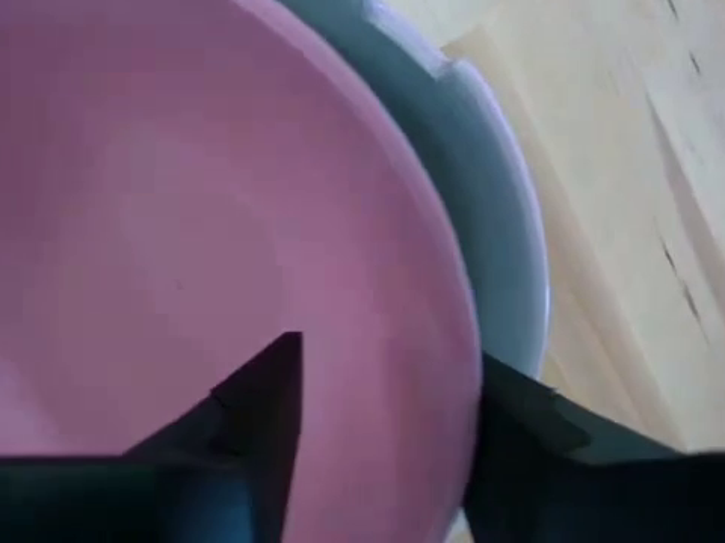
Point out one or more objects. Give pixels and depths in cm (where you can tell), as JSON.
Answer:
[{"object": "pale pink bowl", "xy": [114, 227], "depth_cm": 13.5}, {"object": "teal bowl", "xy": [468, 180]}]

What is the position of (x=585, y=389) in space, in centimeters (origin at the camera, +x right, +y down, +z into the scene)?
(9.5, 5.1, 21.6)

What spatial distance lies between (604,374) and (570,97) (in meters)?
0.115

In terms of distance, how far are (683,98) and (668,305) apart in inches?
3.22

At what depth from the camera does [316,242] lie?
118mm

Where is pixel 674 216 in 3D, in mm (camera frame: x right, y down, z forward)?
(124, -22, 205)

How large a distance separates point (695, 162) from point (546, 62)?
7.1 cm

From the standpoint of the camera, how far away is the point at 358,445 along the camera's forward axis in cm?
11.2

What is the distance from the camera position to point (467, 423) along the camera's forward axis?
84 mm

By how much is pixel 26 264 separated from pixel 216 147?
70 millimetres

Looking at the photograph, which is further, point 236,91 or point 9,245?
point 9,245

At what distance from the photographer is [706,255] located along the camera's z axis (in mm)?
208

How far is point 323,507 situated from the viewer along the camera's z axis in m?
0.115

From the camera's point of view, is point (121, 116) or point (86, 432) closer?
point (121, 116)

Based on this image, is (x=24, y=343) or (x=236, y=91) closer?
(x=236, y=91)

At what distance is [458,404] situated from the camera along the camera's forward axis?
88 mm

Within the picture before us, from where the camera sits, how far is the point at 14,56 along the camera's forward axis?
0.107m

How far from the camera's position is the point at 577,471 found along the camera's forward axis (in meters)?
0.058
